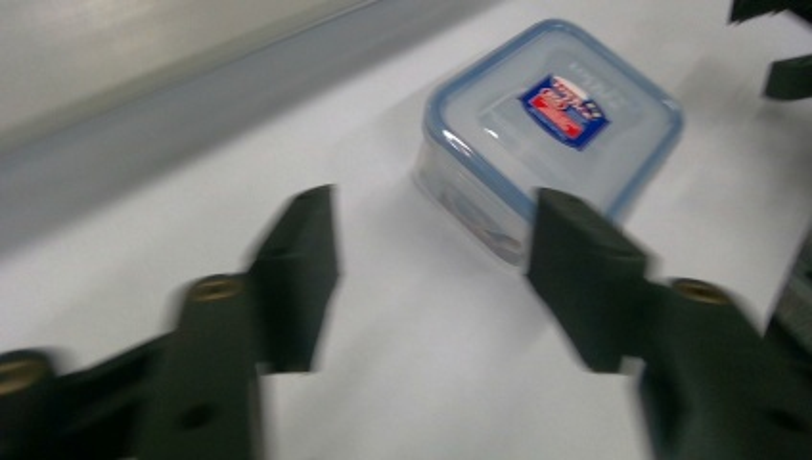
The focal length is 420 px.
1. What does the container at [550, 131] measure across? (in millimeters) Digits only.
89
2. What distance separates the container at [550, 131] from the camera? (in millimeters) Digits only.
180
